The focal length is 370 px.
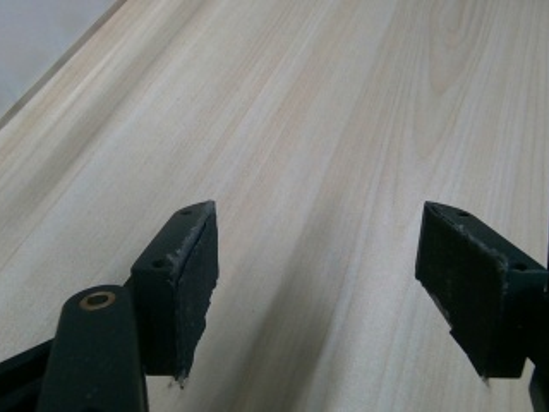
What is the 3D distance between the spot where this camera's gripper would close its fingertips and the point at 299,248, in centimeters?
3.0

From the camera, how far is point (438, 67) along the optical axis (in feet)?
0.64

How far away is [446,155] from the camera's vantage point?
17.2cm

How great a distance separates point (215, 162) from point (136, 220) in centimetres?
3.7

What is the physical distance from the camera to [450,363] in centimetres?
13.3

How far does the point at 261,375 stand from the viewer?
4.73 inches

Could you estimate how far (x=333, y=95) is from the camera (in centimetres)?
17.3

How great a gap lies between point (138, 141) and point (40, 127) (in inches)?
1.38

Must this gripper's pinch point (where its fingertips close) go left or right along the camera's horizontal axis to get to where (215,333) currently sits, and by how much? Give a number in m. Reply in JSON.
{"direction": "left", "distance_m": 0.033}

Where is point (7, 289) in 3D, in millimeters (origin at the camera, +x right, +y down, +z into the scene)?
(-83, 26, 117)

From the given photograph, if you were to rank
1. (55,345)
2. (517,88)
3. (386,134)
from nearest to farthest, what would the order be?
1. (55,345)
2. (386,134)
3. (517,88)

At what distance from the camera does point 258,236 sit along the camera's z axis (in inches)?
5.46

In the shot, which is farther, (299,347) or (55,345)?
(299,347)

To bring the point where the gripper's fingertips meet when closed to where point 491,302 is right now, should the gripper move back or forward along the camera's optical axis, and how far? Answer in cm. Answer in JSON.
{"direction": "back", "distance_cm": 4.8}

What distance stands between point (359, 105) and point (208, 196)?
3.35 inches

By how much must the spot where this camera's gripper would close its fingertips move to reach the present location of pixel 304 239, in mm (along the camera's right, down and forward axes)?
(-2, 6, 30)

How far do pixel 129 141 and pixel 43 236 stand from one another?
0.148 feet

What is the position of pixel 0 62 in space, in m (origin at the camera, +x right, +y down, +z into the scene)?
(-0.085, -0.045, 0.117)

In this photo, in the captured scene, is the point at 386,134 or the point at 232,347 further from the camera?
the point at 386,134

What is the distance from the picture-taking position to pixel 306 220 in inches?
5.71

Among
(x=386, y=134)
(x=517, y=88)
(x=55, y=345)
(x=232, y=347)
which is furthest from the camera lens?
(x=517, y=88)

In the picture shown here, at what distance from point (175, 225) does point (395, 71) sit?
0.15m

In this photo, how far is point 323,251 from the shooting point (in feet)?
0.46

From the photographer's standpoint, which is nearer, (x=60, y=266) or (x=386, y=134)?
(x=60, y=266)

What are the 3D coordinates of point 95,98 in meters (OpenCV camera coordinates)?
(-0.071, -0.043, 0.149)

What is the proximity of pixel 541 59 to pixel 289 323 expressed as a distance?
22.1cm

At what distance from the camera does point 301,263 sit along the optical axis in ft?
0.45
